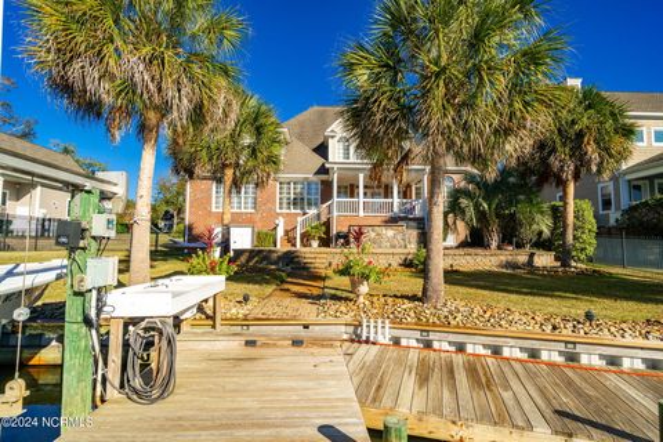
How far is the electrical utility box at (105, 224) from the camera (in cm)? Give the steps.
Edge pixels: (90, 225), (116, 225)
Actual size ≈ 24.9 cm
Size in pixels = 116 - 90 = 26 px
Focal length ≈ 330 px
Depth = focal length × actual size / size in pixels = 330 × 24.9 / 26 = 316.0 cm
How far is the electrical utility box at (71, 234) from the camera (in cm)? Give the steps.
Edge pixels: (69, 220), (69, 248)
Actual size ≈ 25.6 cm
Size in pixels = 248 - 220 = 28 px
Depth = focal length × actual size / size in pixels = 330 × 25.6 / 28 = 301.7 cm
